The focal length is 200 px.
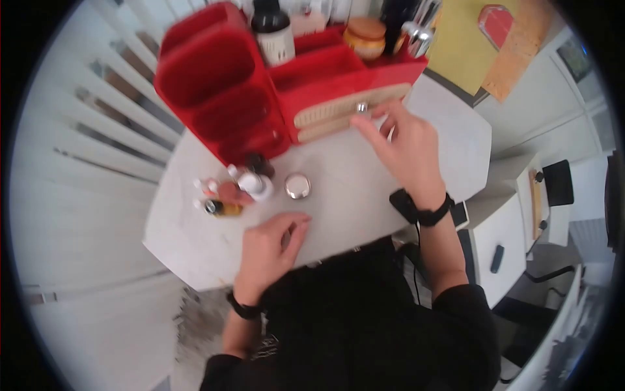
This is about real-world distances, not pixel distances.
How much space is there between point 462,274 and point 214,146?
1.647ft

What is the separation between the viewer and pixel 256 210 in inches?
14.40

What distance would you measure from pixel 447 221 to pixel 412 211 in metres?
0.07

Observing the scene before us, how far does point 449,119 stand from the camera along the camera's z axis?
0.36m

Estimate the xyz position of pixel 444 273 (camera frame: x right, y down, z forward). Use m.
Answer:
(0.227, 0.127, 0.285)

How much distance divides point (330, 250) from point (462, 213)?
1.568ft

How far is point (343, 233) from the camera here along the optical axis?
376 millimetres

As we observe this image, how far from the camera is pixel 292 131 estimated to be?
306 mm

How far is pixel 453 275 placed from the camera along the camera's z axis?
28.2 cm

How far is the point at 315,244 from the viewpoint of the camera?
0.38m

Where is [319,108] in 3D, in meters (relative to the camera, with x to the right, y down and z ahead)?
(0.004, -0.126, 0.251)

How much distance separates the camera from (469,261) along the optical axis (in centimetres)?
58.2

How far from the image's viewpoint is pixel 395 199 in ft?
1.05

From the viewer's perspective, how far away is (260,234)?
0.914 ft

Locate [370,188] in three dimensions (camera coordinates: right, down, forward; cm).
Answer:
(10.0, -2.5, 35.9)
